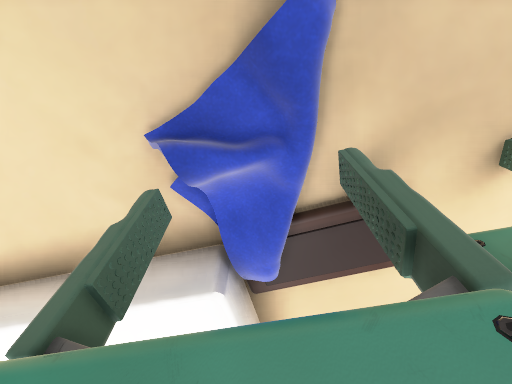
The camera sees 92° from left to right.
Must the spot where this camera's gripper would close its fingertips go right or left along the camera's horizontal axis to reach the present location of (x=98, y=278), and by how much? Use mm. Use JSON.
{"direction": "left", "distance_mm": 53}

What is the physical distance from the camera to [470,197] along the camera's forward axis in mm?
214

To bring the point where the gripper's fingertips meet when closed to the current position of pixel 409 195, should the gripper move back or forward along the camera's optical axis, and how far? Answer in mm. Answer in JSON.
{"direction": "back", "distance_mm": 59}

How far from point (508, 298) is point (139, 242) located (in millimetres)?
123

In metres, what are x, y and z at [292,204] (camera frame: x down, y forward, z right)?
(0.010, 0.195, 0.029)

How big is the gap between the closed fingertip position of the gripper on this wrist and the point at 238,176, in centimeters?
4.2

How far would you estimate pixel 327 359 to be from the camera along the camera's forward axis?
3.8 cm

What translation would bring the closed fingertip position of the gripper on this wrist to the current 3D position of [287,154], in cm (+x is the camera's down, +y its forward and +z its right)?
(-2.3, 2.7, 2.6)

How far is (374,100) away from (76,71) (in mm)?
207

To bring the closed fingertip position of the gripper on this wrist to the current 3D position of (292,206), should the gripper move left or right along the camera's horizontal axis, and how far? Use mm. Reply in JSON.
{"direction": "right", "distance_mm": 33}

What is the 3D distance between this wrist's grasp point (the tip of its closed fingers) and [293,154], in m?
0.047

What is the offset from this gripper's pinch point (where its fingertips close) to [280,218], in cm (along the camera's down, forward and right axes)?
(2.4, 5.0, 2.3)

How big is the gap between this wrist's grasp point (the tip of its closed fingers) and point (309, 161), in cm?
5.8

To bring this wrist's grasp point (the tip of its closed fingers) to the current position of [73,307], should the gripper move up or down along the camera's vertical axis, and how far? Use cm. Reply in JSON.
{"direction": "down", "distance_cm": 4.1}

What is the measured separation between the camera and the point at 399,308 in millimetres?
43

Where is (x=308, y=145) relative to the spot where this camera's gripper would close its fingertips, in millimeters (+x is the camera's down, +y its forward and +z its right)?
(-29, 25, 40)

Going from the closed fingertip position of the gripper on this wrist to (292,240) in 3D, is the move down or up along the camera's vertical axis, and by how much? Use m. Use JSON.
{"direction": "down", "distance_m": 0.046}

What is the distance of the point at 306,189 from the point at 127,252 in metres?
0.146

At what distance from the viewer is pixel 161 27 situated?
0.155 metres

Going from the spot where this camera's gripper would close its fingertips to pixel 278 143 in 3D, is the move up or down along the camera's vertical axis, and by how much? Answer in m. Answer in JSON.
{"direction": "up", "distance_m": 0.030}
